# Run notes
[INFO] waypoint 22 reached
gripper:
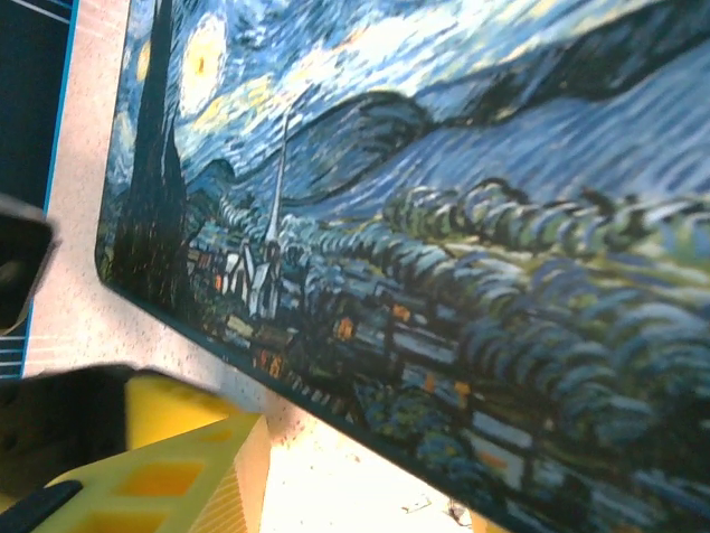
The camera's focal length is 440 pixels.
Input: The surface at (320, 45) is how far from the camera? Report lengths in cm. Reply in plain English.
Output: Maybe 7.1 centimetres.
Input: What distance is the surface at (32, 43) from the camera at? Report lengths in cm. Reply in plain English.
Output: It's 55.4 centimetres away.
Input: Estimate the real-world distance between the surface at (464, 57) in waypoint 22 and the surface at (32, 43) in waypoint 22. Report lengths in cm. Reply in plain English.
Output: roughly 70.3 centimetres
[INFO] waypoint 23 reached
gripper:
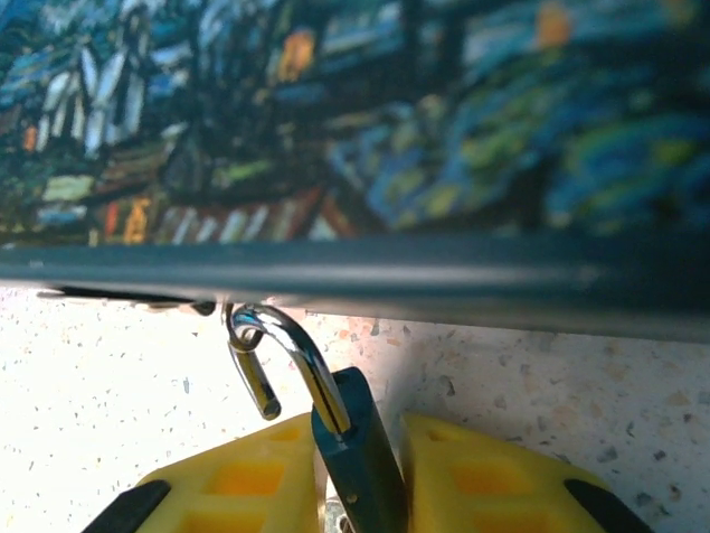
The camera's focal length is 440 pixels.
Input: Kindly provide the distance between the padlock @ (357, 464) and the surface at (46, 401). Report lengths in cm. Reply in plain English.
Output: Around 16.7 centimetres, point to point.
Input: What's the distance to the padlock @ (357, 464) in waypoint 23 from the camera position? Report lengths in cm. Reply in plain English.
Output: Roughly 7.1 centimetres from the viewpoint.
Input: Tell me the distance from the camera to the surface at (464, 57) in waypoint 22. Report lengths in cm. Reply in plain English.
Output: Looks like 5.2 centimetres.
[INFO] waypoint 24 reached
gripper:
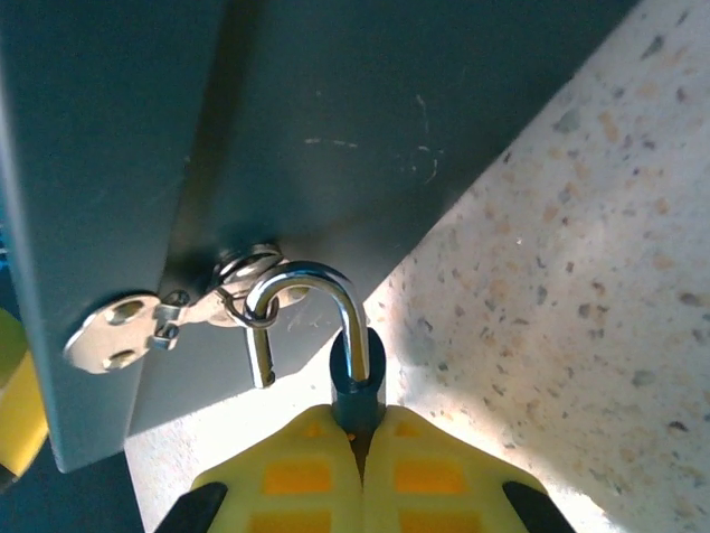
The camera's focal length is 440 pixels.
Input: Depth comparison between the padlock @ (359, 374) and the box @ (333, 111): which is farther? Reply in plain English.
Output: The padlock is the more distant one.
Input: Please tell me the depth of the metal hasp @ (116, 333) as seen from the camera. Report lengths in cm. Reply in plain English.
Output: Its depth is about 7.0 centimetres.
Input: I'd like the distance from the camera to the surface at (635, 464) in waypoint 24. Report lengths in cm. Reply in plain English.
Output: It's about 7.2 centimetres away.
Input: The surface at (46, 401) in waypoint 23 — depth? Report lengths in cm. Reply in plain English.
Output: 17.7 centimetres or so.
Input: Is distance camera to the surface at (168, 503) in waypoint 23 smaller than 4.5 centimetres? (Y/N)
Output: N
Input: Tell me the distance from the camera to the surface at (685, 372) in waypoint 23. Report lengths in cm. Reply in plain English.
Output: Maybe 7.3 centimetres.
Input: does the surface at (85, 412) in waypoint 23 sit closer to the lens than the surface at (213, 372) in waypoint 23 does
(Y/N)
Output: N
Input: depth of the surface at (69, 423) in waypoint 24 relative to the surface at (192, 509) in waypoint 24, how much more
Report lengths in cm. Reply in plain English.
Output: Around 3.4 centimetres deeper.
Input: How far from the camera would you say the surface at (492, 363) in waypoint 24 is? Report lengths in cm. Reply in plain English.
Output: About 9.1 centimetres.
